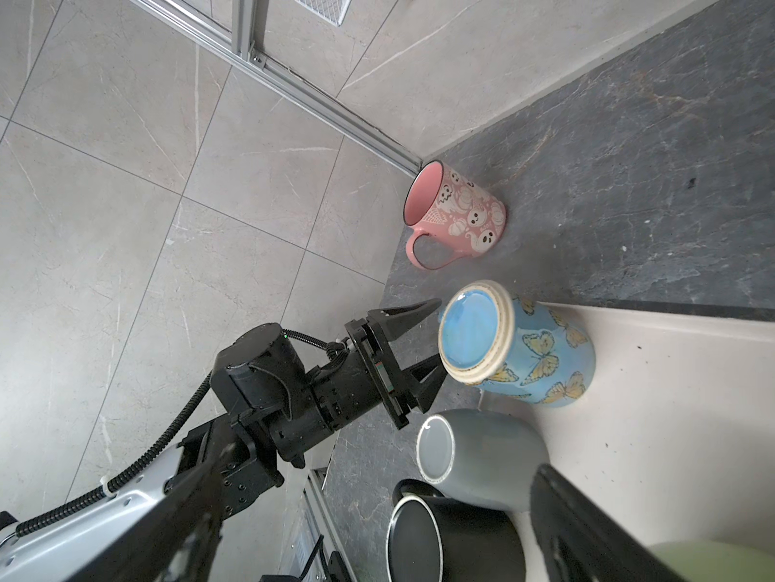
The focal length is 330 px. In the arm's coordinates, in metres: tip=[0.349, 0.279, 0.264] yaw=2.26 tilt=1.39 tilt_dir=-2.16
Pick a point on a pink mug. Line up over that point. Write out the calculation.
Pink mug: at (454, 213)
Going straight down, the gripper lands at: (700, 543)
Error right in the image ≈ -0.056 m
Error up in the image ≈ 0.319 m
Image right, in the arm's axes = (cos(yaw), sin(yaw)) = (cos(2.26), sin(2.26)) = (-0.636, 0.772)
Image up, in the arm's axes = (-sin(yaw), cos(yaw)) = (-0.772, -0.636)
Move = error right × image right + error up × image up = -0.056 × (-0.636, 0.772) + 0.319 × (-0.772, -0.636) = (-0.211, -0.246) m
Target = tip + move = (0.349, 0.279) + (-0.211, -0.246) = (0.138, 0.033) m
Distance to move = √((-0.211)² + (-0.246)²) = 0.324 m
Already lined up (within 0.02 m)? 0.324 ≥ 0.02, so no
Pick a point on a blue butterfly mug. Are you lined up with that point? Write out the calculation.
Blue butterfly mug: at (516, 350)
Going straight down, the gripper lands at: (700, 543)
Error right in the image ≈ -0.033 m
Error up in the image ≈ 0.114 m
Image right, in the arm's axes = (cos(yaw), sin(yaw)) = (cos(2.26), sin(2.26)) = (-0.636, 0.772)
Image up, in the arm's axes = (-sin(yaw), cos(yaw)) = (-0.772, -0.636)
Move = error right × image right + error up × image up = -0.033 × (-0.636, 0.772) + 0.114 × (-0.772, -0.636) = (-0.067, -0.098) m
Target = tip + move = (0.349, 0.279) + (-0.067, -0.098) = (0.282, 0.181) m
Distance to move = √((-0.067)² + (-0.098)²) = 0.119 m
Lined up (within 0.02 m)? 0.119 ≥ 0.02, so no
